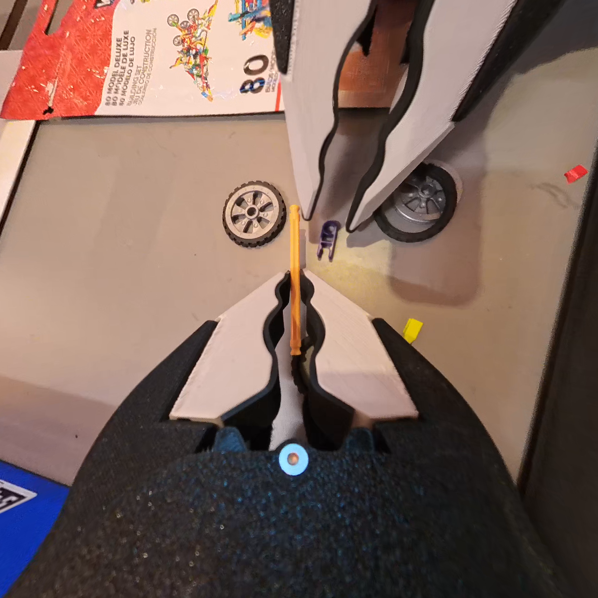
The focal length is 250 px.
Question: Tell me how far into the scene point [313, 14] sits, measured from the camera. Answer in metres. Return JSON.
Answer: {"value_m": 0.083}

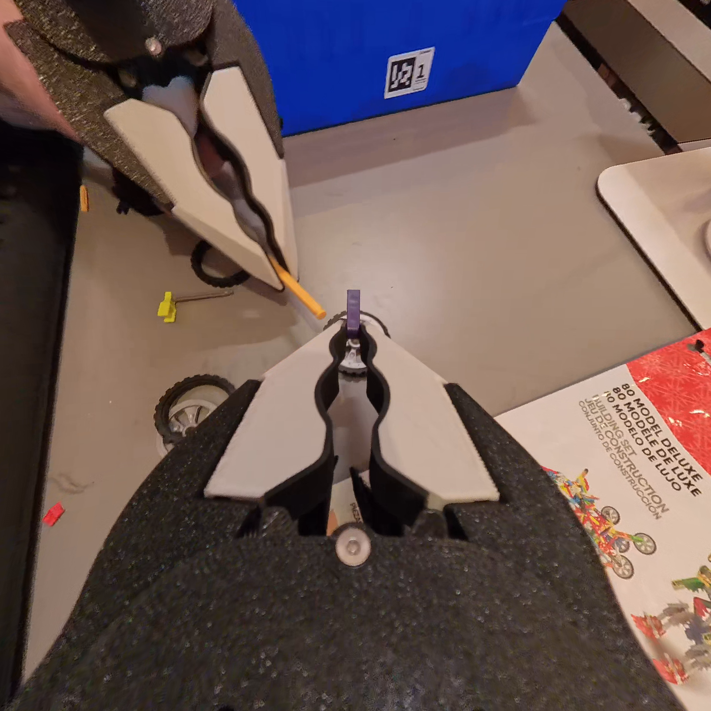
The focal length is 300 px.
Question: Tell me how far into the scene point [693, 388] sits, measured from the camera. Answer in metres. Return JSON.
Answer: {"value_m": 0.187}

